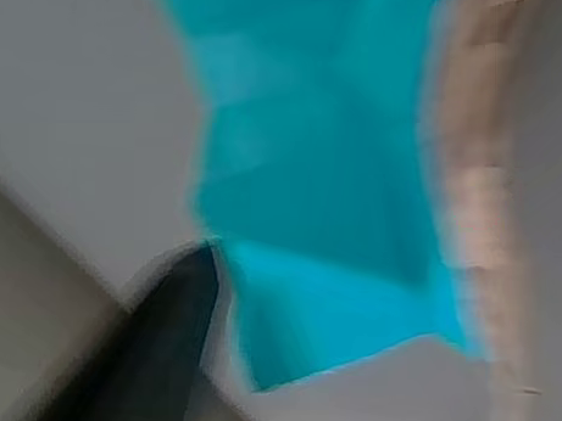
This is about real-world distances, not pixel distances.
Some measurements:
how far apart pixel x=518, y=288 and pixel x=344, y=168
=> It comes to 8.0 cm.
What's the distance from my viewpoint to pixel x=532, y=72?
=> Around 15.5 cm.
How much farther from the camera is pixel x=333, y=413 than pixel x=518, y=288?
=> About 7.2 cm further away.
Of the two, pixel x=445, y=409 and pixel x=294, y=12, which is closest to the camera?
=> pixel x=294, y=12
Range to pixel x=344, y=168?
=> Roughly 15.2 cm.
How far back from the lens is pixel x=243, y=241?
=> Close to 15.5 cm.
